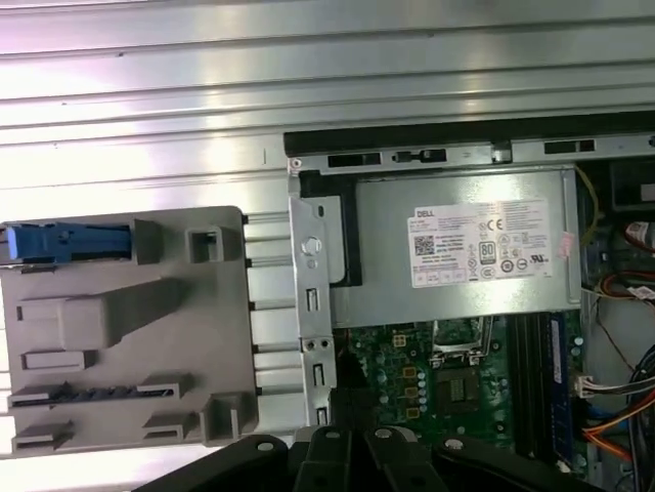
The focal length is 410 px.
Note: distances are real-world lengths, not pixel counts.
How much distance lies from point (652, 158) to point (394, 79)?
22.1cm

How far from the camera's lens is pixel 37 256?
214 mm

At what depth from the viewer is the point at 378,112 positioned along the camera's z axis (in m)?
0.373

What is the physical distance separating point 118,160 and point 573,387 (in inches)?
17.74

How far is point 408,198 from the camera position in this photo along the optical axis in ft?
0.709

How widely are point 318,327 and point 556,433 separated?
283 mm

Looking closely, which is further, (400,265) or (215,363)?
(215,363)

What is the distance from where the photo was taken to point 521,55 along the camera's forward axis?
1.229 ft

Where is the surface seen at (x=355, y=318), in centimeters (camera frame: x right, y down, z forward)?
(1.6, 3.6, 21.7)

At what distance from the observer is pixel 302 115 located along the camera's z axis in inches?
14.61

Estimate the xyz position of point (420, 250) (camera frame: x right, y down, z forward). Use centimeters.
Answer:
(5.1, 0.0, 21.7)

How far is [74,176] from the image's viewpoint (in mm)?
367

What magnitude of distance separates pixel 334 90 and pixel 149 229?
0.206 m

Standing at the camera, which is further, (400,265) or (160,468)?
(160,468)

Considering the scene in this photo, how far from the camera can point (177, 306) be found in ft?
1.197

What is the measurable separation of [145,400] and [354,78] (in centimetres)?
33.8

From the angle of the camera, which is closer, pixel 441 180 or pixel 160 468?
pixel 441 180

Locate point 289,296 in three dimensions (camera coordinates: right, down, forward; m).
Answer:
(-0.033, 0.042, 0.374)

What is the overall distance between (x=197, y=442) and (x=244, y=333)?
0.111 m

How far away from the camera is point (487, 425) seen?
1.196ft

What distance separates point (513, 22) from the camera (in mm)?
374
